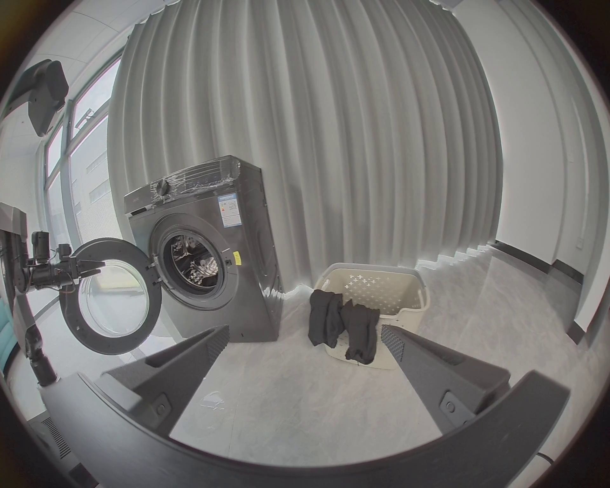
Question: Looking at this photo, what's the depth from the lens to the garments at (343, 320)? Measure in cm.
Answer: 46.5 cm

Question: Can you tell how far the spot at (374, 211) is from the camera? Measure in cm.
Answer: 97.6 cm

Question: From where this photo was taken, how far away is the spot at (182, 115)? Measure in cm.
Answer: 72.4 cm

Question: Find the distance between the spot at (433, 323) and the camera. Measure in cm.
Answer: 66.5 cm

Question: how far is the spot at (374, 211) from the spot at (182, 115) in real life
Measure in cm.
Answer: 137.7 cm

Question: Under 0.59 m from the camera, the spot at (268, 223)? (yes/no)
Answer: No

